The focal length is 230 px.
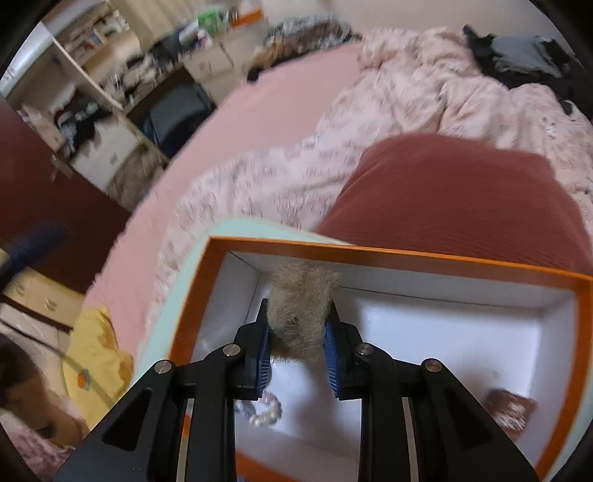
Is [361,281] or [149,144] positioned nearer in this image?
[361,281]

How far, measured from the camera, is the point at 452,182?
139 mm

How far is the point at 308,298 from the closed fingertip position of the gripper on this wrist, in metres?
0.024

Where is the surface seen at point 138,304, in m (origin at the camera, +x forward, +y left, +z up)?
(0.500, 0.422, -0.152)

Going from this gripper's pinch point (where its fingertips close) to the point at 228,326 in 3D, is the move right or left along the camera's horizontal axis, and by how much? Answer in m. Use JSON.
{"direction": "left", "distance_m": 0.049}

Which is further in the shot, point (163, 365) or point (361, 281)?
point (361, 281)

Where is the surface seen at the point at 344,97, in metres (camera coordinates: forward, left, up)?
(0.497, -0.131, 0.396)

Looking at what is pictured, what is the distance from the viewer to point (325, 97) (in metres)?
0.564

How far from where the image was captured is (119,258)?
658 mm

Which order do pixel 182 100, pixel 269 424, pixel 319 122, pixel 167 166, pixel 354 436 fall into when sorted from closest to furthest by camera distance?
pixel 354 436, pixel 269 424, pixel 319 122, pixel 182 100, pixel 167 166

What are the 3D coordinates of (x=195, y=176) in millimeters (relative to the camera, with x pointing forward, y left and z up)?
(638, 309, 222)

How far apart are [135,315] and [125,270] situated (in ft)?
0.665

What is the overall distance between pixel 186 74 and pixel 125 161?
2.573 ft

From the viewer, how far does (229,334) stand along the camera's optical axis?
0.154 meters

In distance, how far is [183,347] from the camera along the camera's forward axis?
0.124 metres

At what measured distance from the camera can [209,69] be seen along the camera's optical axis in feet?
3.026

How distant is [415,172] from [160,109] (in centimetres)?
179.4

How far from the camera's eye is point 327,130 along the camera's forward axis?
1.289 ft

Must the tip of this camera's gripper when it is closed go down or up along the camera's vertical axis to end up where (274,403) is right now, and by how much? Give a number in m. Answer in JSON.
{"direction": "down", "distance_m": 0.076}

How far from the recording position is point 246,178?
0.316 meters

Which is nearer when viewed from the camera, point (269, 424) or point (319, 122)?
point (269, 424)

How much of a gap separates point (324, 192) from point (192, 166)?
1.891ft

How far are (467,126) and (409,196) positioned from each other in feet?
0.837

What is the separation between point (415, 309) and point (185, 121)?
5.424 ft

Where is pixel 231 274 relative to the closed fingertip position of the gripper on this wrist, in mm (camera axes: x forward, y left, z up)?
(27, 46, 18)

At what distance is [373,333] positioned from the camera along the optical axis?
13.4 cm

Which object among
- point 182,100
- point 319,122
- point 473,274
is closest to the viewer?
point 473,274
